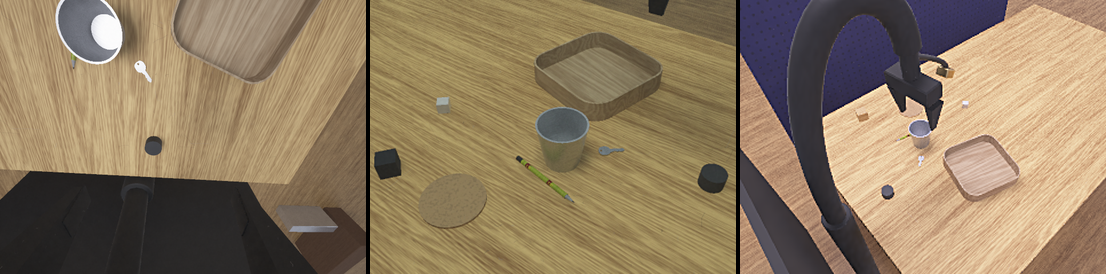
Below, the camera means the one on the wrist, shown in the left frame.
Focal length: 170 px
1. whats the distance gripper tips -> the key
Round it.
0.27 m.
2. whats the distance gripper tips -> the cup
Round it.
0.31 m.
3. whats the distance gripper tips -> the tray
Round it.
0.32 m.
4. whats the distance gripper tips -> the cap
Round it.
0.27 m.
